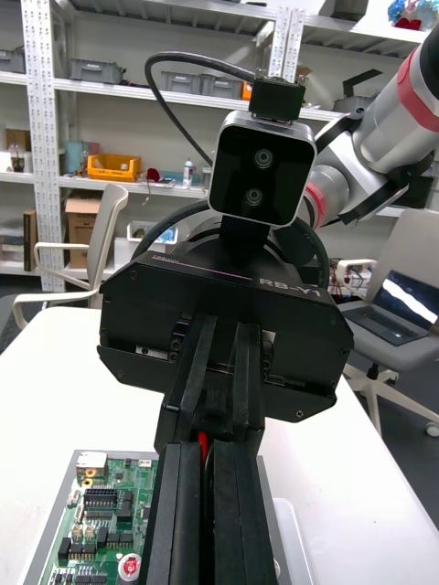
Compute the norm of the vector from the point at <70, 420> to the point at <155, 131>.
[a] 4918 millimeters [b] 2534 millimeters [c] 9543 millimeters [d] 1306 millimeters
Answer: [b] 2534 millimeters
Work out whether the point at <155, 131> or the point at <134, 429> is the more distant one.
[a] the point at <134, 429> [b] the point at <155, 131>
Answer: [b] the point at <155, 131>
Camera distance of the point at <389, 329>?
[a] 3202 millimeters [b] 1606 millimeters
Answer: [b] 1606 millimeters
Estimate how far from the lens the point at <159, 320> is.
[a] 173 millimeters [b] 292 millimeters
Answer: [a] 173 millimeters
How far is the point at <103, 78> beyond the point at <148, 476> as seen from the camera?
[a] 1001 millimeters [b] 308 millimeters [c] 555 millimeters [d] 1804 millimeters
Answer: [d] 1804 millimeters
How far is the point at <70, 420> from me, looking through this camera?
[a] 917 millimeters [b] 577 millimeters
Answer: [b] 577 millimeters
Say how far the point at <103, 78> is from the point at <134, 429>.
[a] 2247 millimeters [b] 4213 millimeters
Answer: [a] 2247 millimeters
